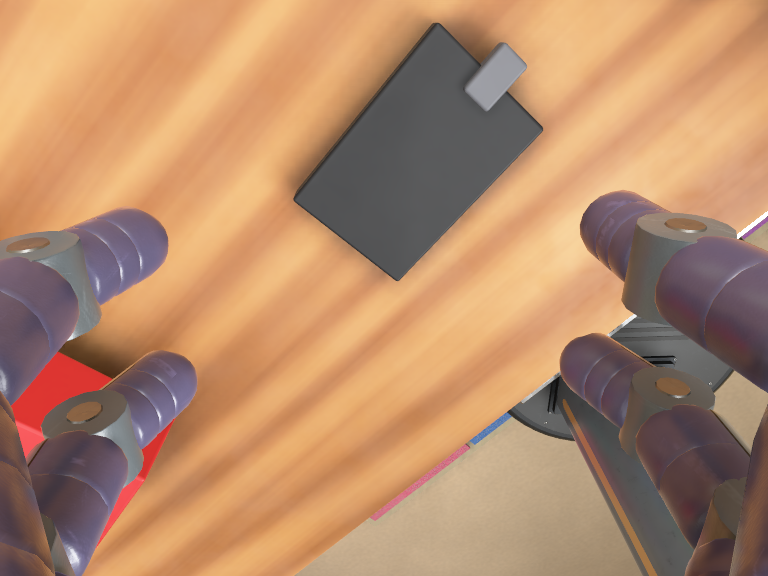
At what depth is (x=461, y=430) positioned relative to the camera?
1.319 ft

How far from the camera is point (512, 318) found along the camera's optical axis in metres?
0.361

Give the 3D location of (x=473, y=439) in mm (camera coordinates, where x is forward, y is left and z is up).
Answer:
(1548, -258, -436)

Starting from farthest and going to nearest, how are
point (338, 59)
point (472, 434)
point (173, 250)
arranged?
point (472, 434) > point (173, 250) > point (338, 59)

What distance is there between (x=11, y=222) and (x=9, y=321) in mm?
284

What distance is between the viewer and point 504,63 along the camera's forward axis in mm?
270

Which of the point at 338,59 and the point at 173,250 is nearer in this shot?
the point at 338,59

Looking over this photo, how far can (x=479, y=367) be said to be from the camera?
0.377 metres

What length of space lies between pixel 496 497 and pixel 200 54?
65.46 inches

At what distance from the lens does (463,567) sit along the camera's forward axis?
1824mm

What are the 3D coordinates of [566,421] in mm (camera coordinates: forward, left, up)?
(1118, -379, -277)

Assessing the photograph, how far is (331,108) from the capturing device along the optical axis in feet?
0.979

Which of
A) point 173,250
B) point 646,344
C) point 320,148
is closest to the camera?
point 320,148

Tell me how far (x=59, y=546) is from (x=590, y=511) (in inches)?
74.63

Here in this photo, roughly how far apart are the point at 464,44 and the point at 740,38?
0.486 ft

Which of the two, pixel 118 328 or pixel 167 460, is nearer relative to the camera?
pixel 118 328

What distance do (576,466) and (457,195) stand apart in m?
1.555

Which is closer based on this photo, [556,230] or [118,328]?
[556,230]

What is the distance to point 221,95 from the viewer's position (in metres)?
0.294

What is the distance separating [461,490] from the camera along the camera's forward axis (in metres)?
1.666

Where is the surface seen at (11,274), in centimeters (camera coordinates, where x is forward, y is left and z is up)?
(10.0, 6.9, 0.3)

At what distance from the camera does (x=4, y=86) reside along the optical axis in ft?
0.948

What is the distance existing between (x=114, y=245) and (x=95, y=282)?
10mm
